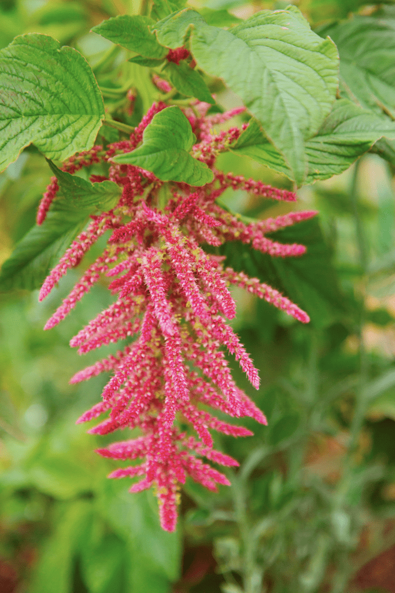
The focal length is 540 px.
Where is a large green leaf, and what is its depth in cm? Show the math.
Position in the image: (266, 70)
Opposite edges: (181, 10), (325, 117)
Size in the image = √((325 − 181)² + (117 − 10)²) = 179 px
Physical size ≈ 11.0 cm
Distance from the camera = focal length × physical size ÷ size in the image = 540 × 11.0 ÷ 179 = 33.2 cm
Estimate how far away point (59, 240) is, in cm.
46.1
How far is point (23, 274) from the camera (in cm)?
48.3
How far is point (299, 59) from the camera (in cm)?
33.4
